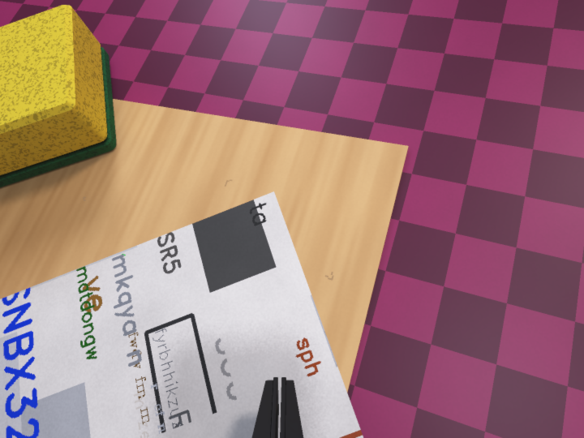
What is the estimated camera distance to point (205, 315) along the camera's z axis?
0.490ft

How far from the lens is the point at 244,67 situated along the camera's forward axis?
193 mm

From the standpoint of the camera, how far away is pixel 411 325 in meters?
0.137

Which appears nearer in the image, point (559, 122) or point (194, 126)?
point (559, 122)

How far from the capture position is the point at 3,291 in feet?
0.552

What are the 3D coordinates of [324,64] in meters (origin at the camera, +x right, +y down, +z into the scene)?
(0.014, -0.066, 0.185)

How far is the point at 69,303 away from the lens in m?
0.161

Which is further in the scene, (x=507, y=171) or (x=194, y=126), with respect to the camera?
(x=194, y=126)

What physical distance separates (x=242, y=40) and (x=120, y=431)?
6.51 inches

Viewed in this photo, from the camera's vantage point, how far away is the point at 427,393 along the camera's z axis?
12.9 cm

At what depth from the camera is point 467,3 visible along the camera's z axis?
0.603 ft

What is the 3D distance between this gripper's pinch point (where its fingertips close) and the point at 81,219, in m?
0.109

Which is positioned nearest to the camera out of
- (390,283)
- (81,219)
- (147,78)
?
(390,283)

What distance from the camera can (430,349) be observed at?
0.133m

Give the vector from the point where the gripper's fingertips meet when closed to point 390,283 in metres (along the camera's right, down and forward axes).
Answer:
(0.036, -0.028, 0.021)

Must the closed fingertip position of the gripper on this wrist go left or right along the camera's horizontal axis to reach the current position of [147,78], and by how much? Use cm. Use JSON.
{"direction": "left", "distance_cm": 6.4}

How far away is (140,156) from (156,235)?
0.039 m

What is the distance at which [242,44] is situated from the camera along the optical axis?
198mm

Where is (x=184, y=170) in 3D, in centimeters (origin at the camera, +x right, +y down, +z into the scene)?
(-4.3, -2.0, 17.5)

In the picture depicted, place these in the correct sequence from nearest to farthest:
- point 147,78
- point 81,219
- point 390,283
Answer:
point 390,283 < point 81,219 < point 147,78

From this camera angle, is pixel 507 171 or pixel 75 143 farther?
pixel 75 143

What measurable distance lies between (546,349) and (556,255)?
3.0 centimetres

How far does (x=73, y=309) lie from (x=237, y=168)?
0.080m

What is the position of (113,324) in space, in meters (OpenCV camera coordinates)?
(-0.064, 0.038, 0.154)

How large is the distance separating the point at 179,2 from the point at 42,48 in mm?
74
